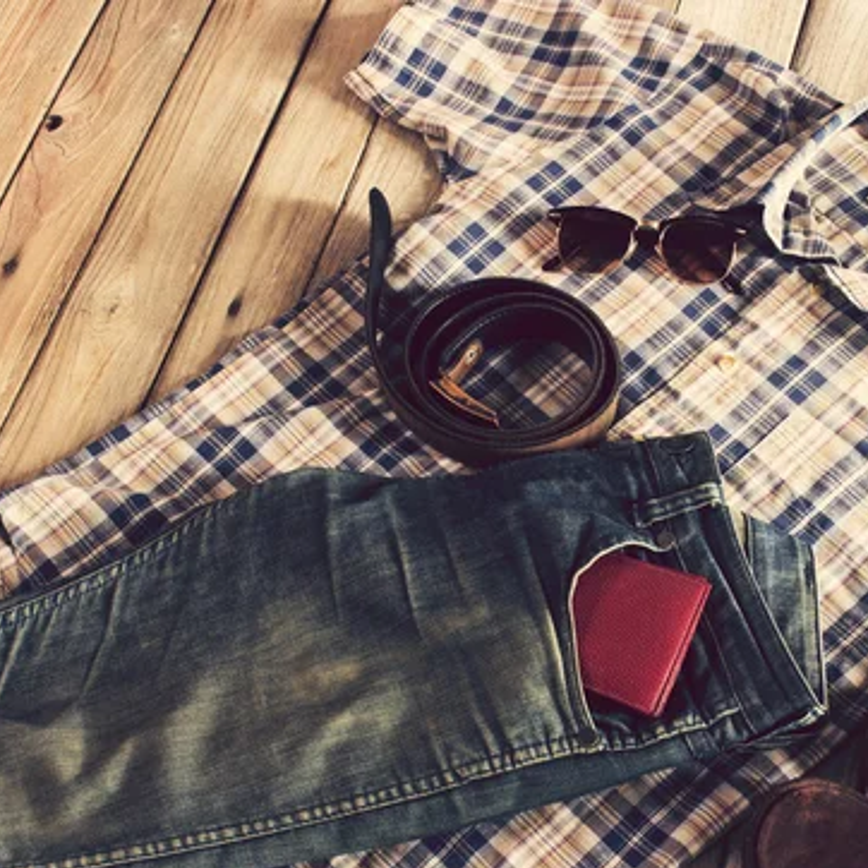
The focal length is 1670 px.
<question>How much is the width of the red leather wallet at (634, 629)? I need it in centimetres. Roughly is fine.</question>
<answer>Around 9 centimetres</answer>
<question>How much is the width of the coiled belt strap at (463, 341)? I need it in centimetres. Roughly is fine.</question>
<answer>Around 13 centimetres</answer>
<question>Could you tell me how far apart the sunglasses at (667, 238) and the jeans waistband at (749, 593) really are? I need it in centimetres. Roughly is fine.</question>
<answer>Around 28 centimetres</answer>
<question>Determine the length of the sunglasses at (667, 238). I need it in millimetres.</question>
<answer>Around 128 millimetres</answer>
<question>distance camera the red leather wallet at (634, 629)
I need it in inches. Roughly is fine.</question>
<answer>Around 41 inches</answer>
